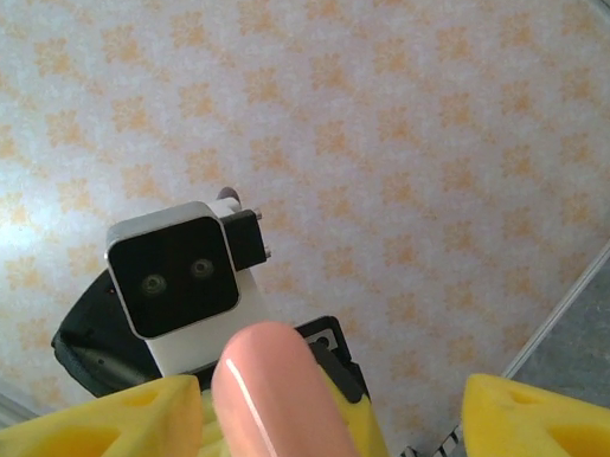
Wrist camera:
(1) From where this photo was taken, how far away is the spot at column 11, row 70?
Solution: 65.6 cm.
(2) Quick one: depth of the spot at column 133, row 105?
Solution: 66.2 cm.
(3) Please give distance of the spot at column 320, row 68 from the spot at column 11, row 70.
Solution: 42.8 cm.
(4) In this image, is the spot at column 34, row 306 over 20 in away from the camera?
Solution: Yes.
